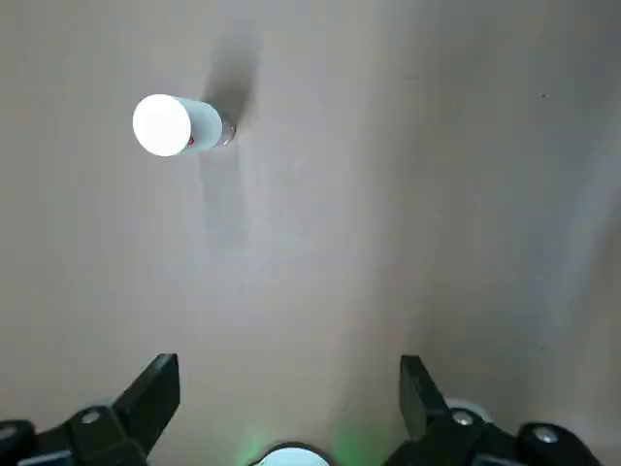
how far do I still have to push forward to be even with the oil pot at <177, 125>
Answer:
Approx. 9.1 inches.
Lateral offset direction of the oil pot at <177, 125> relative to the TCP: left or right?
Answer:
Left.
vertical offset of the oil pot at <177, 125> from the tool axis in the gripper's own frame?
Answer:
5.3 inches up.
